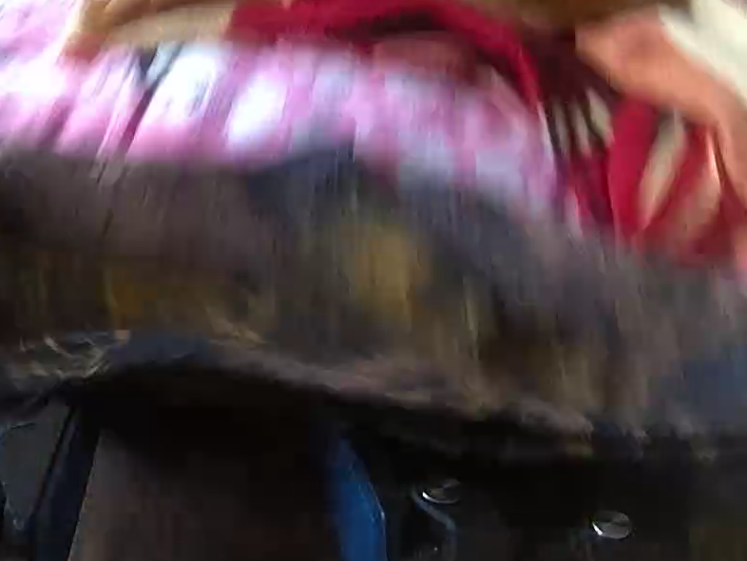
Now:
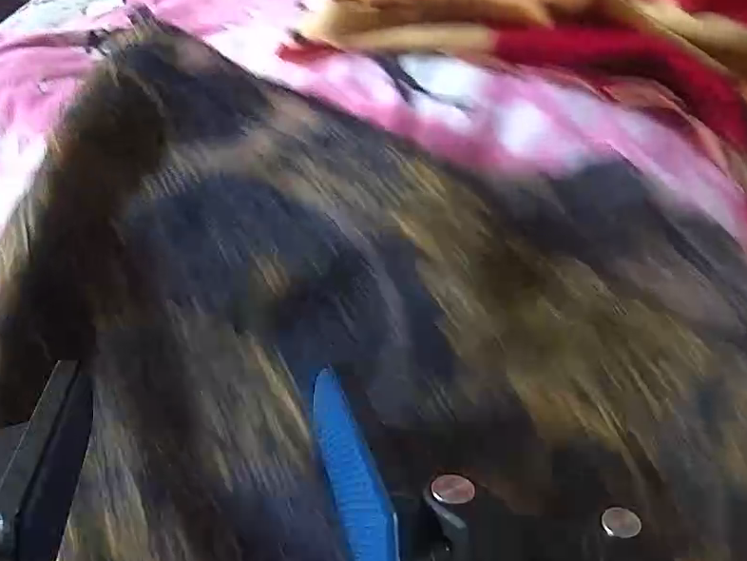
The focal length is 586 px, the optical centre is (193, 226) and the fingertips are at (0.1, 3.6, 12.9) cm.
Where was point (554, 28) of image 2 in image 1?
out of view
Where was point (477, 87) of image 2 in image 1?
[221, 65]
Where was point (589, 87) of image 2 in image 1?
[349, 50]
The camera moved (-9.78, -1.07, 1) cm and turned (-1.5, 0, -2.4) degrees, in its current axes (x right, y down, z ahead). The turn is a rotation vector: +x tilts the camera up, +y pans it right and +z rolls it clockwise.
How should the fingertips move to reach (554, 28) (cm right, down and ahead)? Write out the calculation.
Same point in image 1: out of view, so can't triangulate
Estimated depth ≈ 19.1 cm
Right of the camera ≈ 14.4 cm
Down from the camera ≈ -7.9 cm
From the fingertips = (right, down, depth) - fingertips = (14.4, -7.9, 19.1) - (0.1, 3.6, 12.9) = (14.3, -11.5, 6.2) cm
Would closing now pinch that exact spot? no
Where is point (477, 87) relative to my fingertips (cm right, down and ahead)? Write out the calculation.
Same point in image 1: (221, 65)
Lens distortion: too large to triangulate
Estimated depth ≈ 20.5 cm
Right of the camera ≈ 11.1 cm
Down from the camera ≈ -5.4 cm
From the fingertips = (right, down, depth) - fingertips = (11.1, -5.4, 20.5) - (0.1, 3.6, 12.9) = (11.0, -9.0, 7.6) cm
Would closing now pinch that exact spot? no
